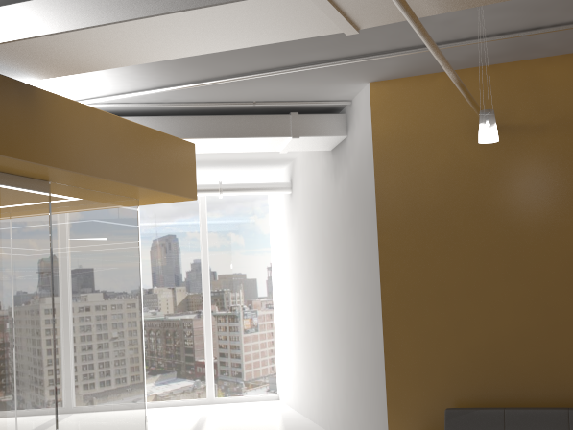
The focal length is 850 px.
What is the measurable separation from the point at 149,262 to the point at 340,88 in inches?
326

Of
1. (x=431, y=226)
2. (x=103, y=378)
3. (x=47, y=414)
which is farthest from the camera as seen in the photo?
(x=431, y=226)

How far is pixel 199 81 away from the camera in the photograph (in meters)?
9.62

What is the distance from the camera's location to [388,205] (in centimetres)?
987

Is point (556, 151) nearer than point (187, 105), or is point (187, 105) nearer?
point (556, 151)

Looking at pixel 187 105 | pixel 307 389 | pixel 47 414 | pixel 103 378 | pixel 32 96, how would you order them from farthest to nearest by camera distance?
pixel 307 389, pixel 187 105, pixel 103 378, pixel 47 414, pixel 32 96

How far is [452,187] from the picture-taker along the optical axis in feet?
31.6

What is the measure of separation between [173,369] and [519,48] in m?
10.6

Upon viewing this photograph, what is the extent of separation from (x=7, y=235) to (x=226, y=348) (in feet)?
33.1

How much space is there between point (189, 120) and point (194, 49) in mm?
3985

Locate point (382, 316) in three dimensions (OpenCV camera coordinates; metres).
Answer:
(1.10, 1.17, 9.78)

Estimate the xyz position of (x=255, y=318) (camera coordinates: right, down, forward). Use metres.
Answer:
(-0.64, 2.15, 17.62)

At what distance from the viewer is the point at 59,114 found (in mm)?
7867

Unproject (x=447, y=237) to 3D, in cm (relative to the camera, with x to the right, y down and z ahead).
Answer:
(181, 26, 959)

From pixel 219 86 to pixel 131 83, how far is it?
1.02m

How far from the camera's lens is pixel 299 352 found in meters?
15.0

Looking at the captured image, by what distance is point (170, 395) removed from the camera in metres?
17.2

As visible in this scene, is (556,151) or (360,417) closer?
(556,151)

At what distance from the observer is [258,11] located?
6068 millimetres

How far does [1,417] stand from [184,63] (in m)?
3.97

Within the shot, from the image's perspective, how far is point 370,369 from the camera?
10.3m

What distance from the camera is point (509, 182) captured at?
9.42 meters

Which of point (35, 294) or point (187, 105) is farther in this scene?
point (187, 105)
